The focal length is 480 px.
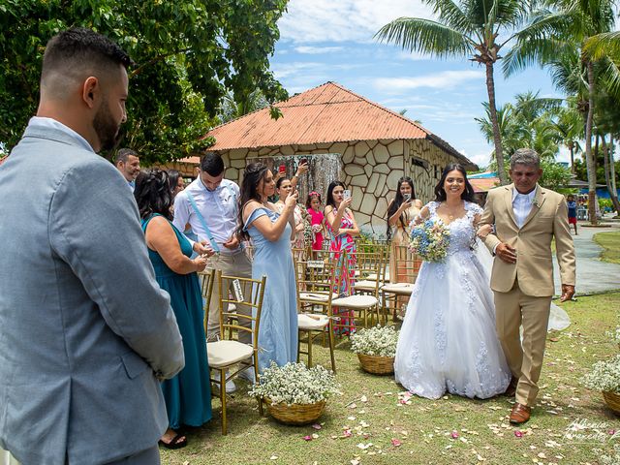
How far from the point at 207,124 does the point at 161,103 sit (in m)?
7.56

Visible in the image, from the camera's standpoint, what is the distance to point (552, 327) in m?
7.04

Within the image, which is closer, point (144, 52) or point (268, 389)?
point (268, 389)

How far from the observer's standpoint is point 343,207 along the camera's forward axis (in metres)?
6.64

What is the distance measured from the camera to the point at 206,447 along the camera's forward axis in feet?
12.0

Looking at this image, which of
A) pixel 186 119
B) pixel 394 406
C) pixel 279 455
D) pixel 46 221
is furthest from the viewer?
pixel 186 119

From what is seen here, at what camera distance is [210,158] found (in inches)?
195

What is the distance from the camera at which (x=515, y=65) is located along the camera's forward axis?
655 inches

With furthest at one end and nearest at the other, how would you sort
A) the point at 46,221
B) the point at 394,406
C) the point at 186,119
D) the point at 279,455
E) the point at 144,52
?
the point at 186,119
the point at 144,52
the point at 394,406
the point at 279,455
the point at 46,221

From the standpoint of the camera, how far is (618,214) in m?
40.4

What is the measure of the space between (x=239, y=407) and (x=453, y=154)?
15.4 metres

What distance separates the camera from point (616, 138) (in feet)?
134

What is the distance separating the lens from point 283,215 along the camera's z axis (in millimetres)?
4312

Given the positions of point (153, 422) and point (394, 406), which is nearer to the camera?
point (153, 422)

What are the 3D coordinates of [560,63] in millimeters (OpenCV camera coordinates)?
(17594, -11877, 33500)

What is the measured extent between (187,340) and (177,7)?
453 cm

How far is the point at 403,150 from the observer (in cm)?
1341

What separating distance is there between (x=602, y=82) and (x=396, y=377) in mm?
28256

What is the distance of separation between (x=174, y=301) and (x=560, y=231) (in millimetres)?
3266

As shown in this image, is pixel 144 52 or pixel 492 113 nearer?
pixel 144 52

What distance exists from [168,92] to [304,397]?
6115mm

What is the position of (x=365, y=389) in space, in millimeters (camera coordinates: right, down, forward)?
(568, 1604, 4859)

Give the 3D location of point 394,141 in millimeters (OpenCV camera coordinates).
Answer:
(2389, -2553, 13438)
